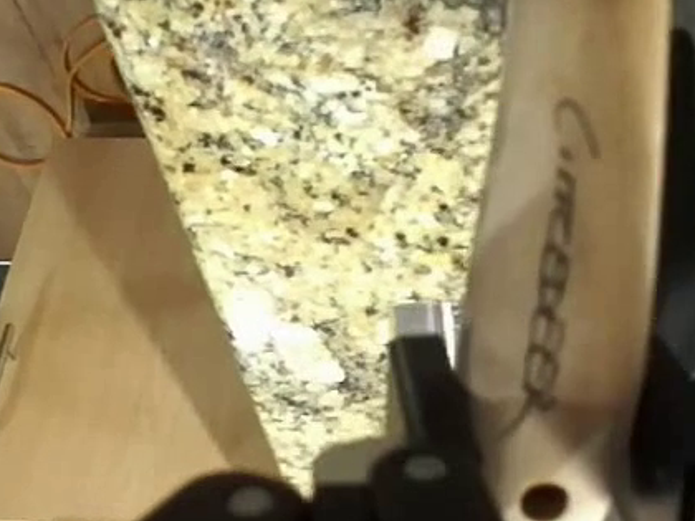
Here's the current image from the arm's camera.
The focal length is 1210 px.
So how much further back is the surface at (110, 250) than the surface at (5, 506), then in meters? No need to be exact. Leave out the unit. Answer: 0.2
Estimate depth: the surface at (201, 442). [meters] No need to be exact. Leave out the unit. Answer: 1.5
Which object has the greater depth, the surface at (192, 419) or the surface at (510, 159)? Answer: surface at (192, 419)
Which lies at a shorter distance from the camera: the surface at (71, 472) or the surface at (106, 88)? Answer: surface at (71, 472)
